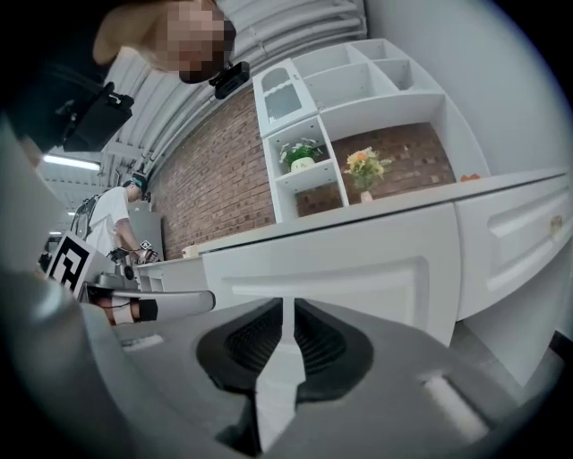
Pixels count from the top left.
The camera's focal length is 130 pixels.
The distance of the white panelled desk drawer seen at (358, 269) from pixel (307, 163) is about 54.9 centimetres.
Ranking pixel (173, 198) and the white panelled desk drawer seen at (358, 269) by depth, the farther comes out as pixel (173, 198).
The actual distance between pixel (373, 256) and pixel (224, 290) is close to 23.0 centimetres.
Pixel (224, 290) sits 21.2 centimetres from the camera.
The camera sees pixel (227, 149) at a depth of 114.1 centimetres.
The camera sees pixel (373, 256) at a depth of 12.4 centimetres.
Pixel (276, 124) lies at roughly 56.0 centimetres from the camera.
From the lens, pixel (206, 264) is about 22.7 centimetres away.
